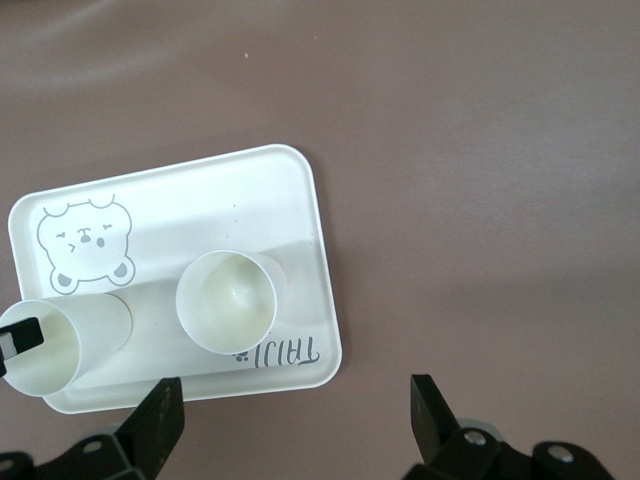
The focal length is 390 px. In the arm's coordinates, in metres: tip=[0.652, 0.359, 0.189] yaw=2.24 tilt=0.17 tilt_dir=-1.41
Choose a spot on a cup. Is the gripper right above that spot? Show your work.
Cup: at (230, 294)
Where the gripper would land: (339, 301)
Error right in the picture ≈ -0.100 m
Error up in the picture ≈ 0.005 m
Picture right, in the arm's axes = (cos(yaw), sin(yaw)) = (cos(2.24), sin(2.24)) = (-0.620, 0.784)
Picture up, in the arm's axes = (-sin(yaw), cos(yaw)) = (-0.784, -0.620)
Move = error right × picture right + error up × picture up = -0.100 × (-0.620, 0.784) + 0.005 × (-0.784, -0.620) = (0.058, -0.082) m
New position = tip + move = (0.652, 0.359) + (0.058, -0.082) = (0.710, 0.277) m
Distance to move = √(0.058² + (-0.082)²) = 0.100 m
Lined up (within 0.02 m)? 0.100 ≥ 0.02, so no
